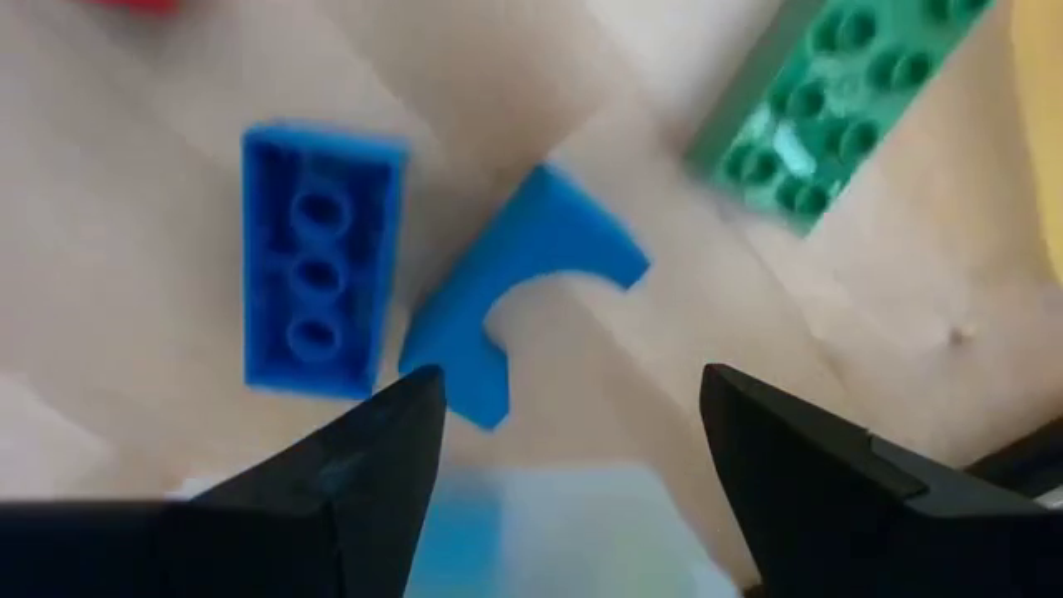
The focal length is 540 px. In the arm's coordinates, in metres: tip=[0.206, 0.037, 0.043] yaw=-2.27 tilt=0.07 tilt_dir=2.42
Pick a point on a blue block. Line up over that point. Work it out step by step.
Blue block: pixel (323, 175)
Going straight down, the gripper lands at: (567, 288)
Offset right in the picture ≈ -0.057 m
Offset up in the picture ≈ 0.038 m
Picture right, in the arm's axes = (cos(yaw), sin(yaw)) = (cos(-2.27), sin(-2.27)) = (-0.644, -0.765)
Picture up, in the arm's axes = (-sin(yaw), cos(yaw)) = (0.765, -0.644)
Move = offset right × picture right + offset up × picture up = -0.057 × (-0.644, -0.765) + 0.038 × (0.765, -0.644) = (0.066, 0.019) m
New position = tip + move = (0.206, 0.037) + (0.066, 0.019) = (0.272, 0.056) m
Distance to move = √(0.066² + 0.019²) = 0.069 m
Lined up to begin with (within 0.02 m)? 0.069 ≥ 0.02, so no
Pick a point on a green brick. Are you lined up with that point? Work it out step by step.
Green brick: pixel (847, 57)
Going straight down, the gripper lands at: (567, 288)
Offset right in the picture ≈ 0.057 m
Offset up in the picture ≈ 0.062 m
Picture right, in the arm's axes = (cos(yaw), sin(yaw)) = (cos(-2.27), sin(-2.27)) = (-0.644, -0.765)
Picture up, in the arm's axes = (-sin(yaw), cos(yaw)) = (0.765, -0.644)
Move = offset right × picture right + offset up × picture up = 0.057 × (-0.644, -0.765) + 0.062 × (0.765, -0.644) = (0.011, -0.084) m
New position = tip + move = (0.206, 0.037) + (0.011, -0.084) = (0.217, -0.047) m
Distance to move = √(0.011² + (-0.084)²) = 0.085 m
Lined up (within 0.02 m)? 0.085 ≥ 0.02, so no
